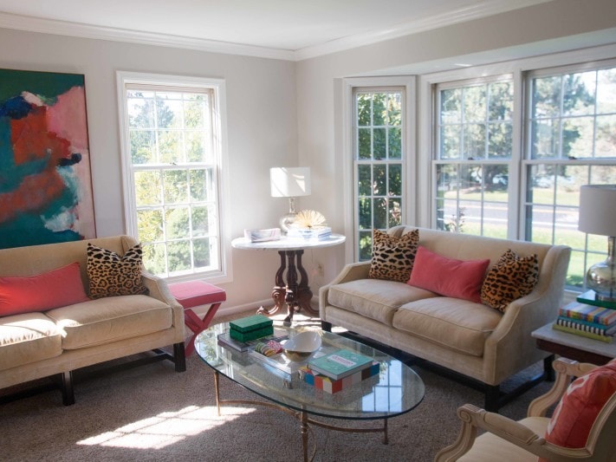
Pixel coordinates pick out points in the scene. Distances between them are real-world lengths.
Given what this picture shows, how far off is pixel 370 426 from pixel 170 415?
1.17 metres

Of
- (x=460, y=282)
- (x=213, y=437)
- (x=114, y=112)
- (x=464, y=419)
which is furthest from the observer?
(x=114, y=112)

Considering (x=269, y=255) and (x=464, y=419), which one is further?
(x=269, y=255)

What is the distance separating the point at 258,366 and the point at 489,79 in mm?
3053

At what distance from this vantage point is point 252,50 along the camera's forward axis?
16.6 feet

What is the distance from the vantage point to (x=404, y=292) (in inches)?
148

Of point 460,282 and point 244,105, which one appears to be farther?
point 244,105

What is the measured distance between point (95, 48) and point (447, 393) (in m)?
3.62

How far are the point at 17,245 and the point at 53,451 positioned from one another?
1784 mm

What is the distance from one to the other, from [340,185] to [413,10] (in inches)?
69.3

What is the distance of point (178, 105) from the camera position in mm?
4801

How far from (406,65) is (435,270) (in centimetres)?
176

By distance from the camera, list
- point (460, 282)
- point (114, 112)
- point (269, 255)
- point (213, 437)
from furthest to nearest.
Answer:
1. point (269, 255)
2. point (114, 112)
3. point (460, 282)
4. point (213, 437)

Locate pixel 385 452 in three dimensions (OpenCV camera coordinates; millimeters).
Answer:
(386, 1112, 2739)

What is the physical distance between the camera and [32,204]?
406 centimetres

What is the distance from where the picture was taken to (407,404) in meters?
2.33

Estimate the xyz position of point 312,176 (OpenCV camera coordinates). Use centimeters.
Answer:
(4, -54, 540)

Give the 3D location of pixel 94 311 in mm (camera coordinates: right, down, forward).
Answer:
(-1364, 513, 3469)

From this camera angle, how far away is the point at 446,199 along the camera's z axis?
16.0 ft

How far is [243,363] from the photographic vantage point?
2830mm

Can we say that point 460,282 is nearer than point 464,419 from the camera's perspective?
No

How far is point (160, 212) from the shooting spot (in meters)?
4.77

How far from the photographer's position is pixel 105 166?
4.39 m
